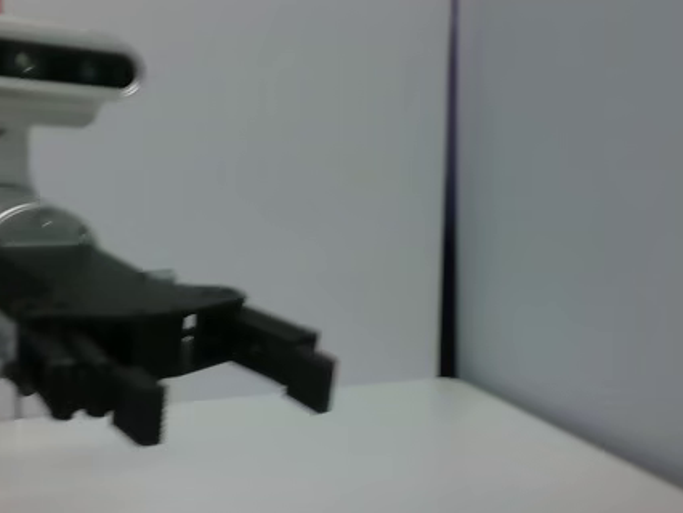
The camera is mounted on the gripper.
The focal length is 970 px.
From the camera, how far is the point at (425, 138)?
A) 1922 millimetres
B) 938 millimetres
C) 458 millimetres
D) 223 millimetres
B

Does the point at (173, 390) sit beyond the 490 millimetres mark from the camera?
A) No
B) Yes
B

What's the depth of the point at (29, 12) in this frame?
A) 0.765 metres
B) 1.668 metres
A

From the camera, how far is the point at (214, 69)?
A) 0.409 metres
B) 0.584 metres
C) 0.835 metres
C

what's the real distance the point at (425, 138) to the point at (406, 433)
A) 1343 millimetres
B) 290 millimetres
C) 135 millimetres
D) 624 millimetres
B

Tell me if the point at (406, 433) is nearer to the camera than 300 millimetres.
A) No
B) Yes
A

